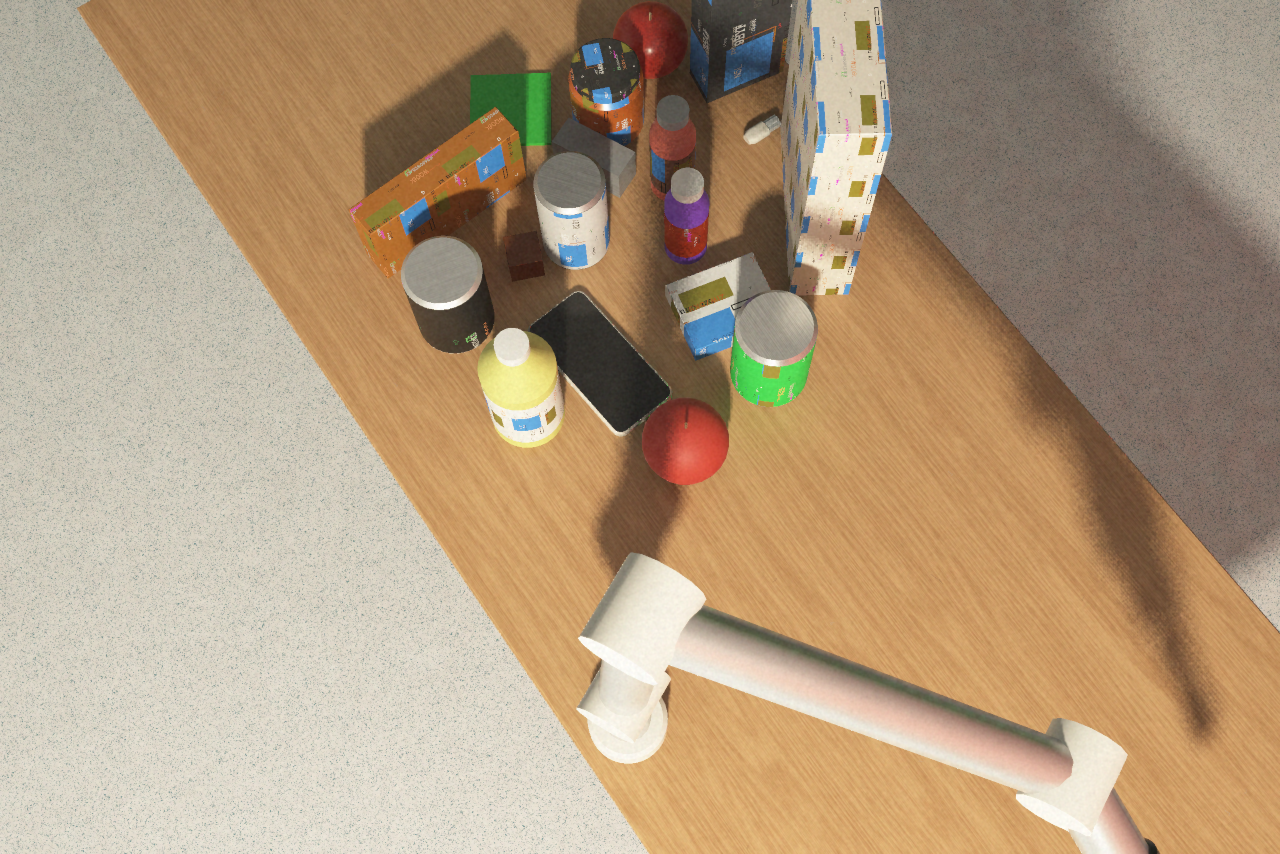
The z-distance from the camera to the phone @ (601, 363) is 1.42 metres.
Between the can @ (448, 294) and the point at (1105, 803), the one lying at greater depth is the can @ (448, 294).
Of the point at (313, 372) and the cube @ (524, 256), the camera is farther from the point at (313, 372).
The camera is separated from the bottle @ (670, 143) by 1.39 metres.
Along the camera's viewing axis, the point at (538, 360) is 1.28 metres out.
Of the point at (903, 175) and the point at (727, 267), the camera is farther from the point at (903, 175).
